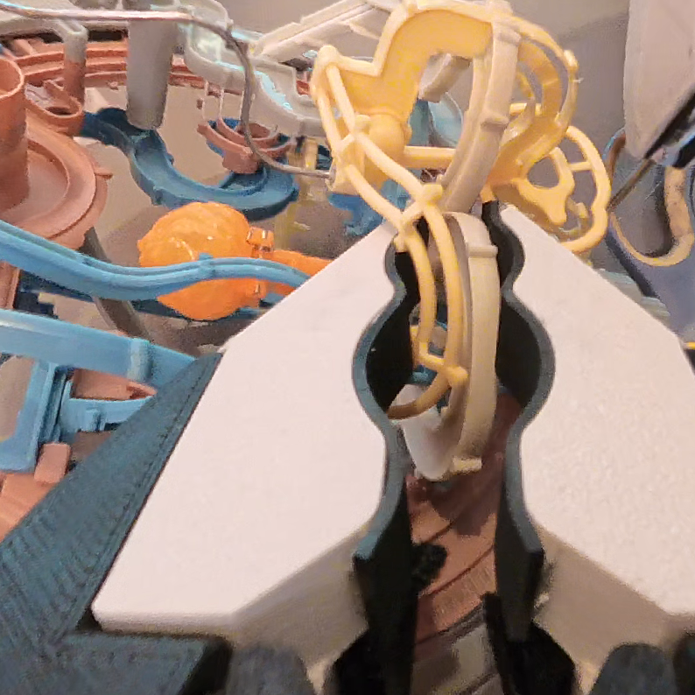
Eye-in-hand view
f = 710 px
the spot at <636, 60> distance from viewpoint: 15 centimeters
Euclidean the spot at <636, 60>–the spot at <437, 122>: 5 centimeters
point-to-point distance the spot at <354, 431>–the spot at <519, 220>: 6 centimeters
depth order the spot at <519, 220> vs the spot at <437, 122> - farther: The spot at <437, 122>
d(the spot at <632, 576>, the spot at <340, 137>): 9 centimeters
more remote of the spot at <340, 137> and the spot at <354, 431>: The spot at <340, 137>
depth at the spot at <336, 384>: 9 centimeters
